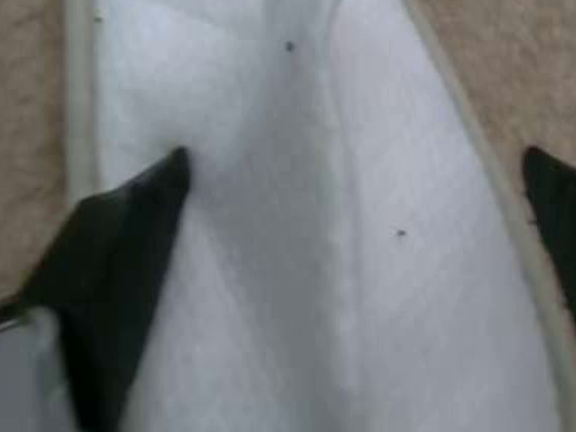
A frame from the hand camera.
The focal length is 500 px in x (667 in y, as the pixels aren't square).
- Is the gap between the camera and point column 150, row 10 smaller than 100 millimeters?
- no
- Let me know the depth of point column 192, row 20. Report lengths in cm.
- It's about 14.2 centimeters away.
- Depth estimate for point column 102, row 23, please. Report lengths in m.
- Depth: 0.134 meters.
